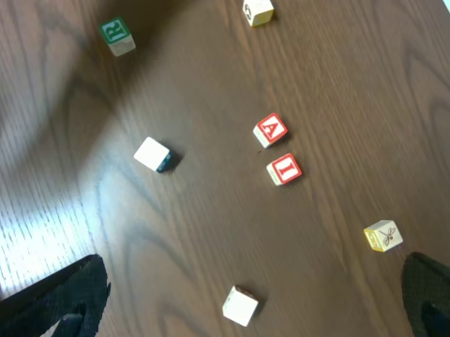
### The block near <382, 233> width in centimeters?
4.0 centimeters.

### camera to the block near <382, 233> distance pls
(Unit: centimeters)
38.4 centimeters.

### Need depth of the cube near <240, 304> from the camera. (Unit: centimeters)
34.8 centimeters.

### how far is it the block near <382, 233> to the cube near <240, 304>
(Unit: centimeters)
19.6 centimeters.

